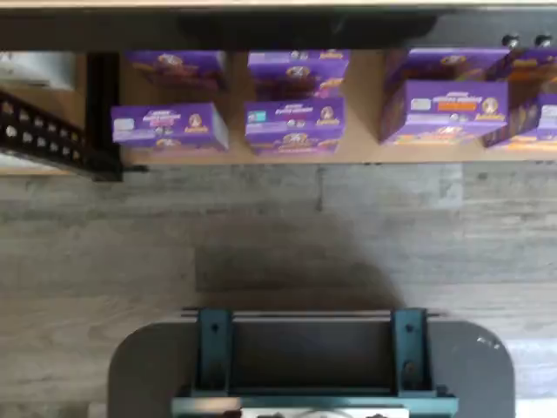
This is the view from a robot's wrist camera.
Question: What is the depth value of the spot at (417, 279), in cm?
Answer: 101 cm or so.

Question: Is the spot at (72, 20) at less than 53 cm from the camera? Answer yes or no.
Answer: Yes.

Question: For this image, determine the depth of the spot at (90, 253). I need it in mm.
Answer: That's 1029 mm.

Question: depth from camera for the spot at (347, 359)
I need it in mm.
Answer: Approximately 671 mm.

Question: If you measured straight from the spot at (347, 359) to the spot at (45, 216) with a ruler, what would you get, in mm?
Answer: Approximately 682 mm.

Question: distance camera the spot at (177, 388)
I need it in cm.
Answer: It's 67 cm away.

